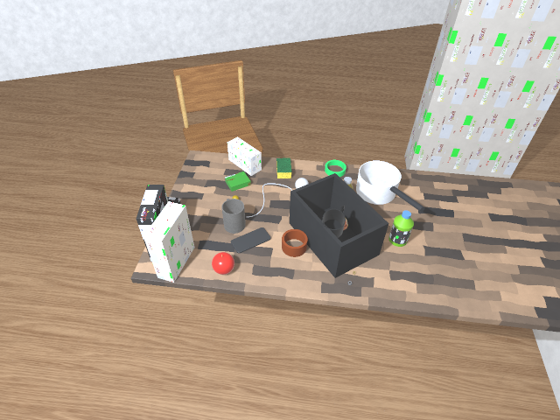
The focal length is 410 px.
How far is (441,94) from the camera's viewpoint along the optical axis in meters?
2.558

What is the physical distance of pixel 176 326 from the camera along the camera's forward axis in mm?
2157

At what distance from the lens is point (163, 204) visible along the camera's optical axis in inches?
54.89

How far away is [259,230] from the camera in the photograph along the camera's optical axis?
1.544 meters

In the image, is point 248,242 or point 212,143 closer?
point 248,242

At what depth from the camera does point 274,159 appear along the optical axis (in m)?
1.860

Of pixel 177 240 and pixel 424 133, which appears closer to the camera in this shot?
pixel 177 240

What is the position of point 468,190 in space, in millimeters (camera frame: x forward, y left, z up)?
(1732, -802, 84)

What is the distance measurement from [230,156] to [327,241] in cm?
69.9

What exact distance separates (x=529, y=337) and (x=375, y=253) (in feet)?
4.260

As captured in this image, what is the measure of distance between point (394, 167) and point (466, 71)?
3.871 feet

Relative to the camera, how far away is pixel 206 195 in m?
1.688

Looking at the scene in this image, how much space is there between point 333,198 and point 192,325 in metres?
1.109

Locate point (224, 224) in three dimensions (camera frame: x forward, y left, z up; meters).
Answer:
(1.538, 0.211, -0.055)

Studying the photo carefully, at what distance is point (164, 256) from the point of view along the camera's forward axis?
4.216 ft

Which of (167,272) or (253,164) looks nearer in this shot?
(167,272)

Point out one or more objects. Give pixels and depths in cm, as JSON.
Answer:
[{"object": "box", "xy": [244, 156], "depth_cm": 173.4}, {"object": "pot", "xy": [381, 178], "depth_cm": 176.6}]

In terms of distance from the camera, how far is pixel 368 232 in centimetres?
132.9
